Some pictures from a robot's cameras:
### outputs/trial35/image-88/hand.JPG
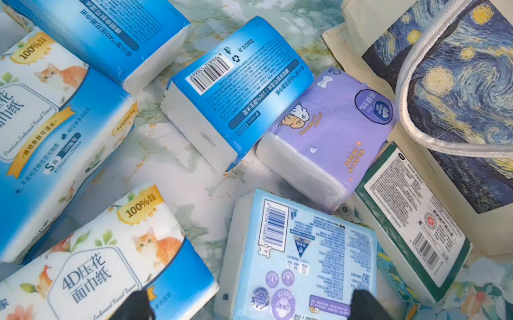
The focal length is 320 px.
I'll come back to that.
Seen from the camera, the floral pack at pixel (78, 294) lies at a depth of 19 centimetres.
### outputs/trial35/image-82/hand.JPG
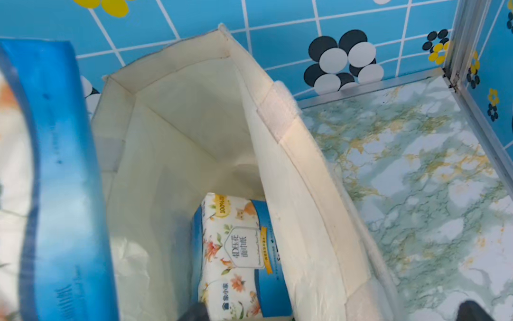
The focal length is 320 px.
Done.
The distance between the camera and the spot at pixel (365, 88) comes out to 60 centimetres.
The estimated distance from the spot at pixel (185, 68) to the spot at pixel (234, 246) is 18 centimetres.
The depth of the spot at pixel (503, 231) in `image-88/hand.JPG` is 39 centimetres.
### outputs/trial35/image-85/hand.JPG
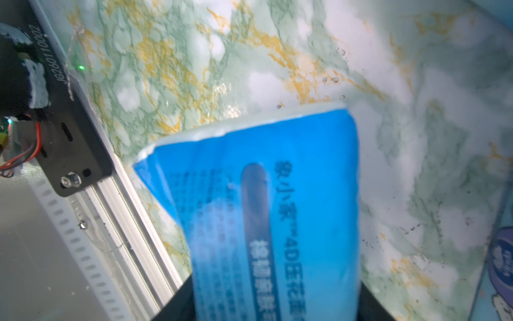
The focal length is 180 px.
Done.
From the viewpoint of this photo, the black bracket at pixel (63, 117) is 14 centimetres away.
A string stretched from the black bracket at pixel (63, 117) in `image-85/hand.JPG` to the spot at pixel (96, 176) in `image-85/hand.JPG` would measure 5 centimetres.
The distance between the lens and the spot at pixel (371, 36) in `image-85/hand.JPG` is 10 centimetres.
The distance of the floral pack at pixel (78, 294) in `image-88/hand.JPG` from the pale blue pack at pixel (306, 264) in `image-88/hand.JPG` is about 17 centimetres.
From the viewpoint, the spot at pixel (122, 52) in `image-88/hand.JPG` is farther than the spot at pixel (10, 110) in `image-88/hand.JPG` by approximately 5 centimetres.
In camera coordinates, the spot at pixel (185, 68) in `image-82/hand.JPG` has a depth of 36 centimetres.
